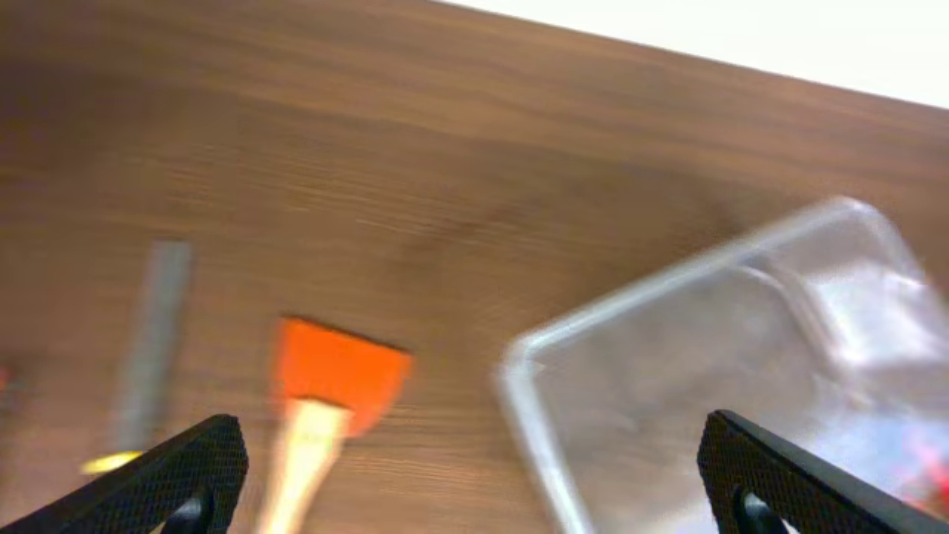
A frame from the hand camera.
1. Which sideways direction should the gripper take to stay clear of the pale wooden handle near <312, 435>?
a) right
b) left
a) right
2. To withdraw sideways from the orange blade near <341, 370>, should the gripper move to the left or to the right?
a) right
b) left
a) right
